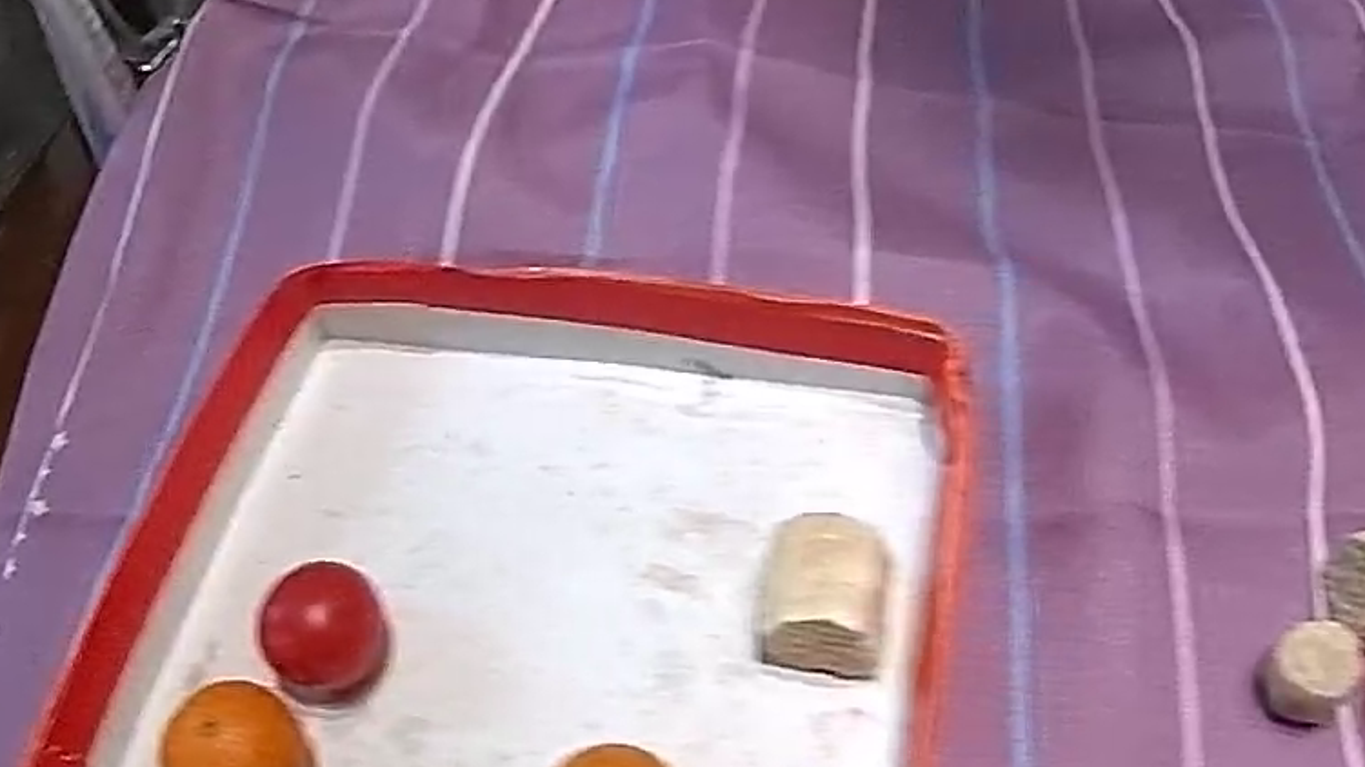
### To give the red fruit at x=320, y=626 more sideways clearance from the beige chunk, which way should the red fruit at x=320, y=626 be slid in the image, right or left?
left

### Horizontally speaking, is the beige chunk between the red fruit at x=320, y=626 and the left edge of the image?
no

